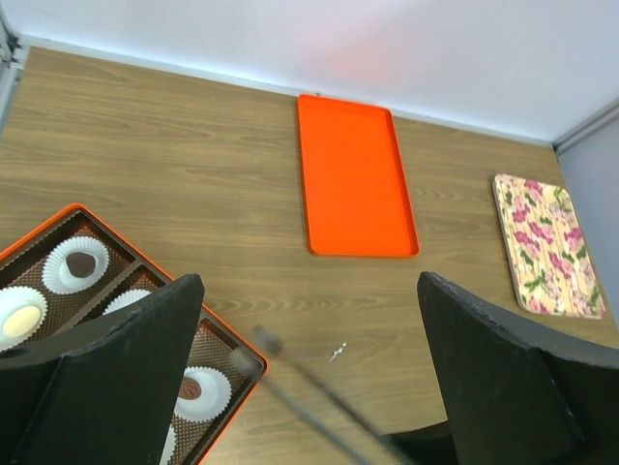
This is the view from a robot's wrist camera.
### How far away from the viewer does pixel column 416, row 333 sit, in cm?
60.9 cm from the camera.

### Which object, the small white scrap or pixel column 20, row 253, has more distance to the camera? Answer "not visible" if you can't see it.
My answer is the small white scrap.

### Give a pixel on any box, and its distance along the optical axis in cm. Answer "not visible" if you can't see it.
column 80, row 207, 46.2 cm

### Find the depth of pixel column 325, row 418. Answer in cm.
Approximately 51.4 cm.

